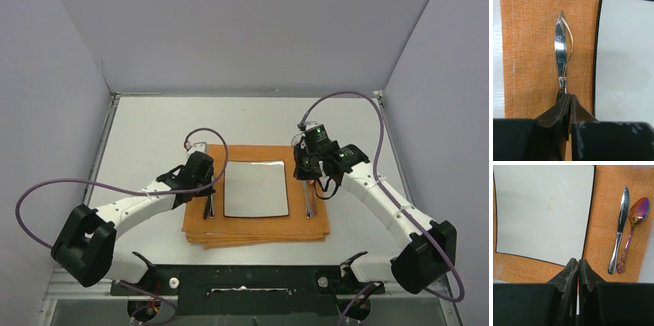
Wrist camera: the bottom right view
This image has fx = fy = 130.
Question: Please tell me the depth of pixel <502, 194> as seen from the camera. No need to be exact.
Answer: 31cm

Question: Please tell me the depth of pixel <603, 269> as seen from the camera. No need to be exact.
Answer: 30cm

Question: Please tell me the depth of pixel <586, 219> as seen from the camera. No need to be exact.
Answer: 28cm

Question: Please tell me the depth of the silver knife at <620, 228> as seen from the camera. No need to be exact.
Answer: 27cm

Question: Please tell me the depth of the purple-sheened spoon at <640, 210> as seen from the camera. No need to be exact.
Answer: 24cm

